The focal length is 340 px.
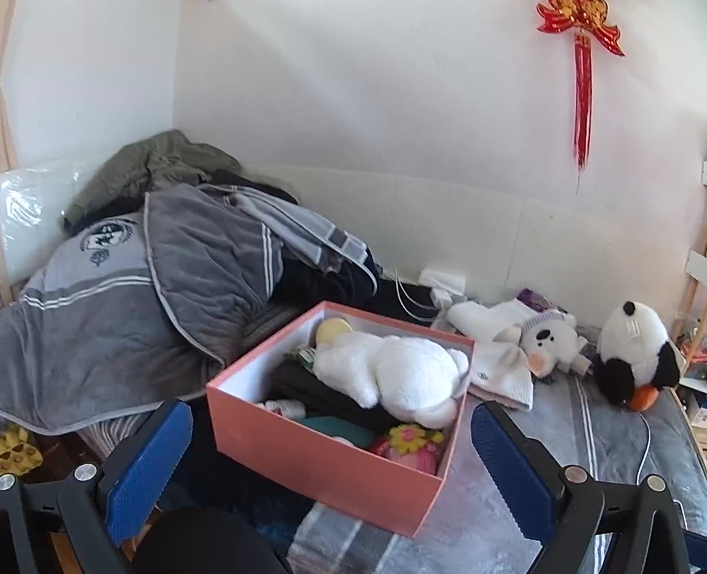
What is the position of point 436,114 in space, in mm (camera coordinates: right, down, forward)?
(260, -529, 915)

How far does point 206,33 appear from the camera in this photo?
1.08 m

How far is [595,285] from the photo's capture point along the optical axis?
0.88 metres

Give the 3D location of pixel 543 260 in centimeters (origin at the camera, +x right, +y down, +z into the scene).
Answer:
(59.5, -8.8, 93.1)

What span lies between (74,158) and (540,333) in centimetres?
157.4

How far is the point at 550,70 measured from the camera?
71.6cm

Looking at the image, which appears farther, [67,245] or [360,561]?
[67,245]

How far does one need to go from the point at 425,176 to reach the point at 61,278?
1.04 metres

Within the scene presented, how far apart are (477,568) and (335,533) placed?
182 mm

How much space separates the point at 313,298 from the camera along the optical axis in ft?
2.68

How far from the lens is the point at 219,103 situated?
1186mm

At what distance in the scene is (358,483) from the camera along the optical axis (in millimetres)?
322

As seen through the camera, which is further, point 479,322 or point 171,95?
point 171,95

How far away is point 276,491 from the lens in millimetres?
371

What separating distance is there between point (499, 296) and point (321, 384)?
762 millimetres

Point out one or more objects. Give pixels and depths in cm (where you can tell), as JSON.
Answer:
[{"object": "small white plush", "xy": [551, 340], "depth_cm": 65.9}, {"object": "pink box", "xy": [327, 463], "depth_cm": 33.2}, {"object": "panda toy", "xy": [637, 351]}, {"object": "small flower toy", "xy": [409, 439], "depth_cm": 39.2}]

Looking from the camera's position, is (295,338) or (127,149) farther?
(127,149)

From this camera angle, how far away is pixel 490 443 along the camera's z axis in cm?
9.6
